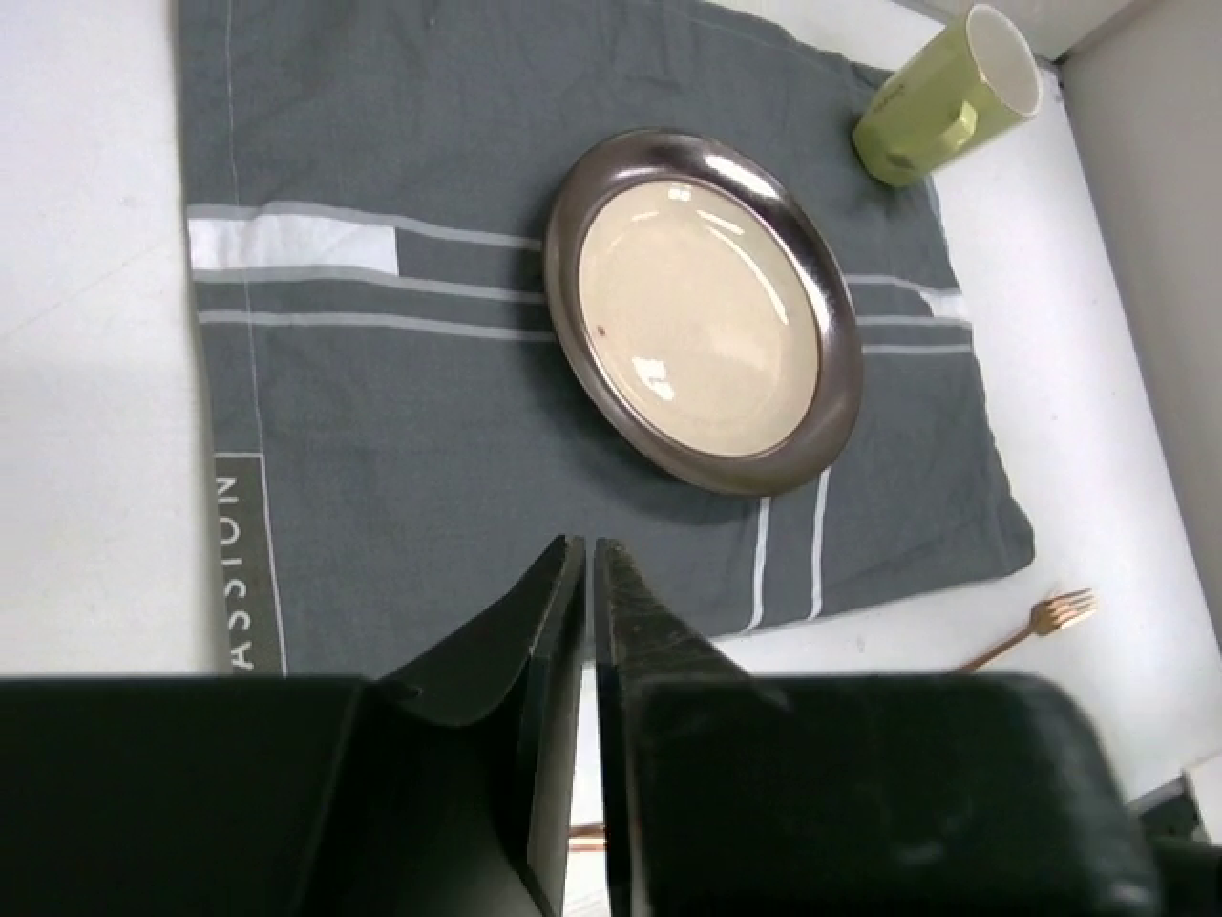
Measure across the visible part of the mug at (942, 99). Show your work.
Physical span: about 7.6 cm
Opposite edges: (918, 54), (969, 148)
Apparent span = sqrt((969 - 918)^2 + (148 - 54)^2) = 107 px
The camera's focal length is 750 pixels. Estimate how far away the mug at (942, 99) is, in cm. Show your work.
Depth = focal length * physical span / apparent span = 750 * 7.6 / 107 = 53.3 cm
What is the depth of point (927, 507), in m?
0.515
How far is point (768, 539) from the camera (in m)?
0.436
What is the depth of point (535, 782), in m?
0.075
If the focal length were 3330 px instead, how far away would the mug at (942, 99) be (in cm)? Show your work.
Depth = focal length * physical span / apparent span = 3330 * 7.6 / 107 = 236.5 cm
